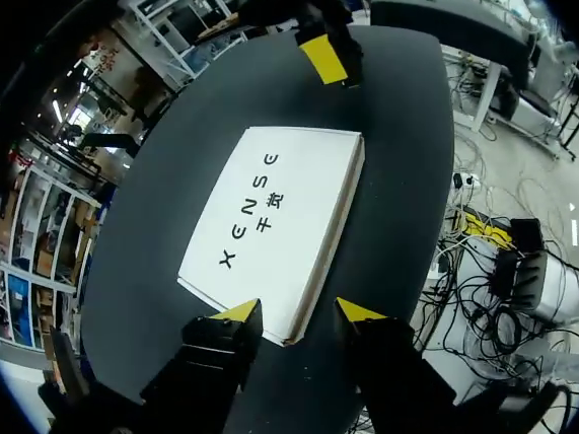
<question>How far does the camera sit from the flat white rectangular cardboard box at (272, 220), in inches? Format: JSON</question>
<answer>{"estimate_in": 7.5}</answer>
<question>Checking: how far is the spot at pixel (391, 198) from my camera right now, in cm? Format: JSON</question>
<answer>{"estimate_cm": 20.0}</answer>
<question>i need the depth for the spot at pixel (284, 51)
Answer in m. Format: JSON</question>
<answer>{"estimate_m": 0.418}</answer>
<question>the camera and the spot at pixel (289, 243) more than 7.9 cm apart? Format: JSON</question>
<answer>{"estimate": true}</answer>
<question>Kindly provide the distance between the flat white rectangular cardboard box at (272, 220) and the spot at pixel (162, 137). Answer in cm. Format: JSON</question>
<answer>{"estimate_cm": 46.3}</answer>
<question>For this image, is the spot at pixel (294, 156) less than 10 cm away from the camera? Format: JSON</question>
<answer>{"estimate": false}</answer>
